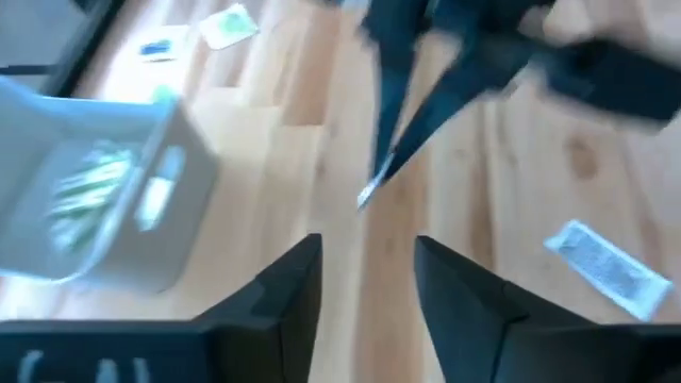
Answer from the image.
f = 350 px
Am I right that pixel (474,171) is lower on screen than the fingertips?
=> no
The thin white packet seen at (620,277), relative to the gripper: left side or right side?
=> right
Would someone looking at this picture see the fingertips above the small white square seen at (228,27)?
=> no
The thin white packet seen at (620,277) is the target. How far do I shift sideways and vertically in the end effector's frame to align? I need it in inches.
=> right 6.3, down 2.5
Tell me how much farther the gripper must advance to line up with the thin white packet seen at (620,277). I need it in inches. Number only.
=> 3.3
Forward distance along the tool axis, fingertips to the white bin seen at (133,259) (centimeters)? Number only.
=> 8.2
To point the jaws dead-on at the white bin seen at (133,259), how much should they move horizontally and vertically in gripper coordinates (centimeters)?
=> left 13.6, down 5.1
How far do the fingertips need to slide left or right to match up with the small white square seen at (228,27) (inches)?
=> left 5.3
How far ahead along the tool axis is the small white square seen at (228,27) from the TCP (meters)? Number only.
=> 0.314
